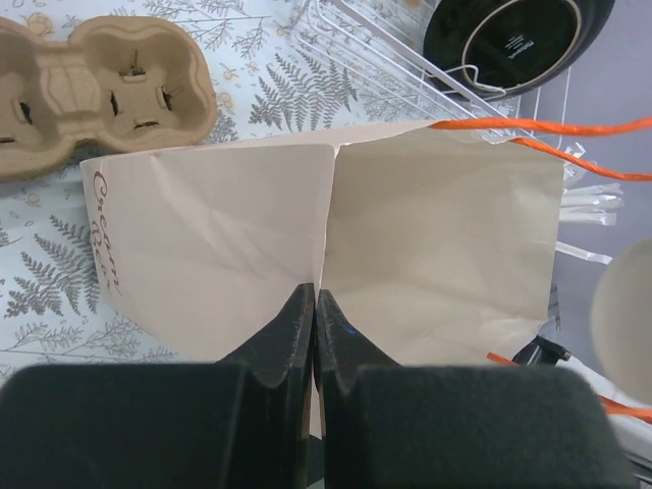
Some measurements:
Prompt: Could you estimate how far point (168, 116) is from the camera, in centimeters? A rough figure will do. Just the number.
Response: 36

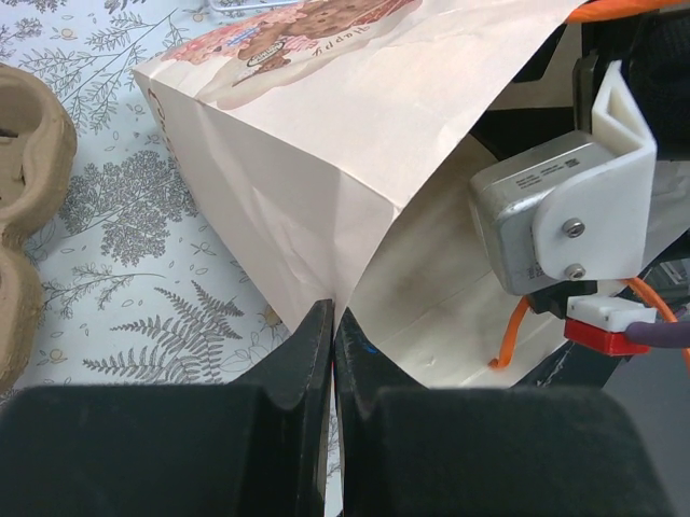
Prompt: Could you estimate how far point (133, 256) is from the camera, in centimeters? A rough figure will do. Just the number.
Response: 33

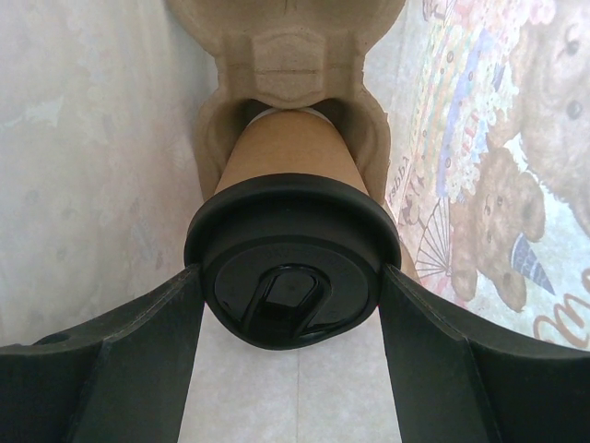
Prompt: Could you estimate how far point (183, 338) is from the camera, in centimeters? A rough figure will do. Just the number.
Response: 12

